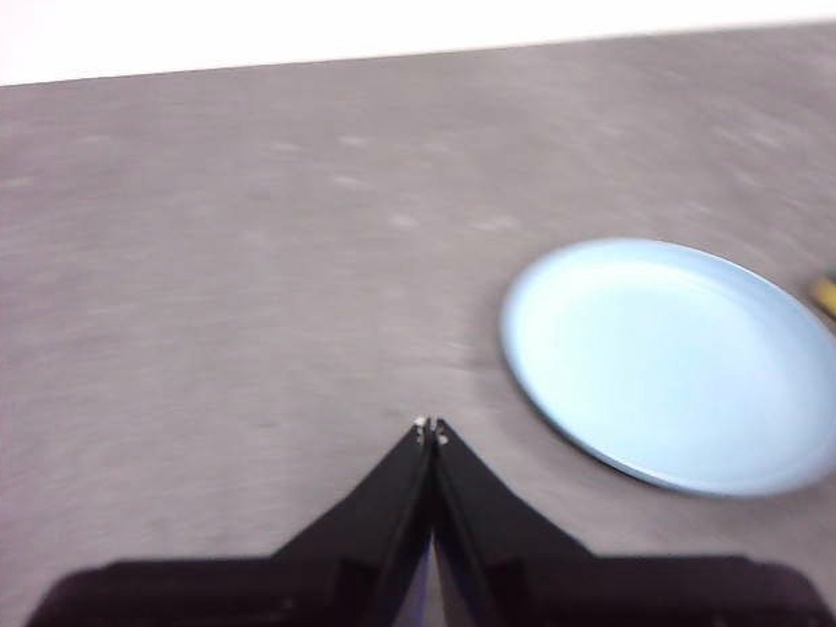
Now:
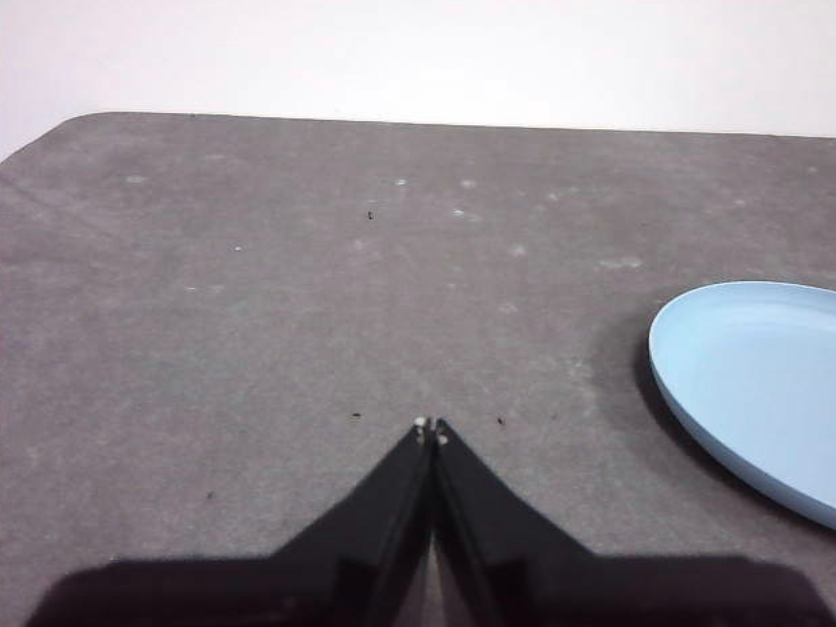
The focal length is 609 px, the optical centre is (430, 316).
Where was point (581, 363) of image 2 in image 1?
[459, 343]
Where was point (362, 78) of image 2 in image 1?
[228, 22]
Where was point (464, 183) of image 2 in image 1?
[346, 141]
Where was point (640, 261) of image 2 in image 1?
[513, 219]
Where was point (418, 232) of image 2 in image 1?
[308, 212]
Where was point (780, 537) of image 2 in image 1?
[605, 482]
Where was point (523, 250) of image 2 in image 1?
[406, 220]
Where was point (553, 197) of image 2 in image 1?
[432, 148]
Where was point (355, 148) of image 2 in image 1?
[234, 107]
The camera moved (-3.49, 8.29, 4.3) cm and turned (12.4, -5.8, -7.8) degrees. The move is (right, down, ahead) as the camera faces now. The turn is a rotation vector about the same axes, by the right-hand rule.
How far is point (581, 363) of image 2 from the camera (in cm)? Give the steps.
In image 1: (459, 343)
Lens distortion: small
Corrected for the turn = (459, 343) rotated by (-12.4, 5.8, 7.8) degrees = (510, 487)
Disparity in y = 487 - 363 = 124 px
Pixels from centre = 487 - 316 = 171 px
Depth = (focal length × move down - pixels from centre × move ahead) / disparity = (609 × 8.29 - 171 × 4.3) / 124 = (5048.61 - 735.3) / 124 = 4313.31 / 124 = 34.8 cm
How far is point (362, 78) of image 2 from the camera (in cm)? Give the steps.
In image 1: (228, 22)
Lens distortion: small
Corrected for the turn = (228, 22) rotated by (-12.4, 5.8, 7.8) degrees = (336, 158)
Disparity in y = 158 - 78 = 80 px
Pixels from centre = 158 - 316 = -158 px
Depth = (focal length × move down - pixels from centre × move ahead) / disparity = (609 × 8.29 - (-158) × 4.3) / 80 = (5048.61 - (-679.4)) / 80 = 5728.01 / 80 = 71.6 cm
